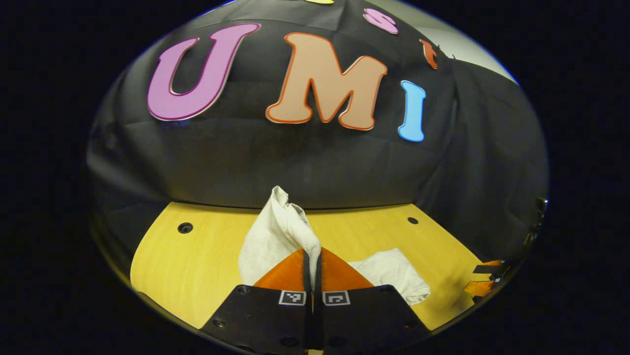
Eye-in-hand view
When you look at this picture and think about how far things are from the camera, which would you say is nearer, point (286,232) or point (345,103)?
point (286,232)

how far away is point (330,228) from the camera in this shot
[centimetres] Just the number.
46.9

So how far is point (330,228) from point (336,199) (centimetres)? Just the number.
12.3

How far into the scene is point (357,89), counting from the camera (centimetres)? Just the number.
36.3

